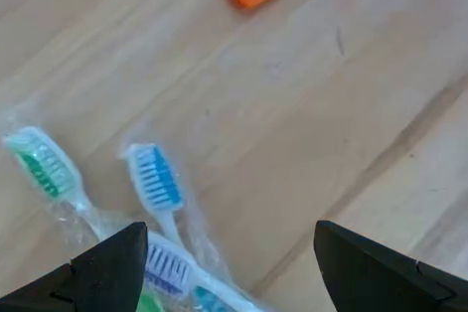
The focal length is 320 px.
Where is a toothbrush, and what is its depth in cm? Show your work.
Pixel: (151, 172)
Edge pixels: (139, 144), (179, 244)
Span in the image = √((179 - 139)² + (244 - 144)²) = 108 px
Real span ≈ 4.6 cm
Distance = focal length · real span / span in the image = 320 · 4.6 / 108 = 13.6 cm
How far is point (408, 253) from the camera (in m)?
0.162
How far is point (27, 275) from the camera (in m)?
0.131
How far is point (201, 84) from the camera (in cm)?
14.5
